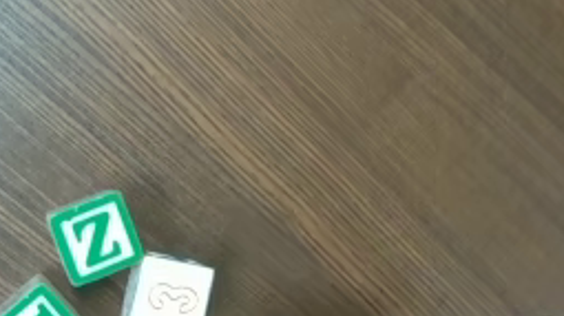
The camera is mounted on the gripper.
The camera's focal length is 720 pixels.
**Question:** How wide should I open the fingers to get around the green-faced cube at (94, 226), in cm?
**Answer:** 2.9 centimeters.

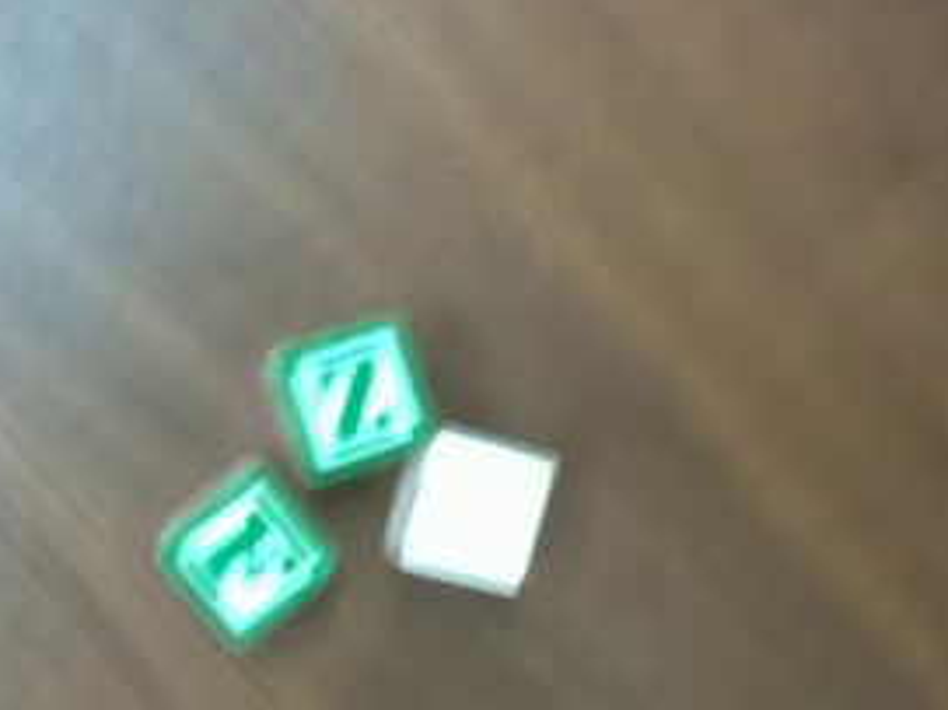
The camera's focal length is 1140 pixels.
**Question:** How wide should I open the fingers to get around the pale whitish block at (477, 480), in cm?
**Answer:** 3.3 centimeters.

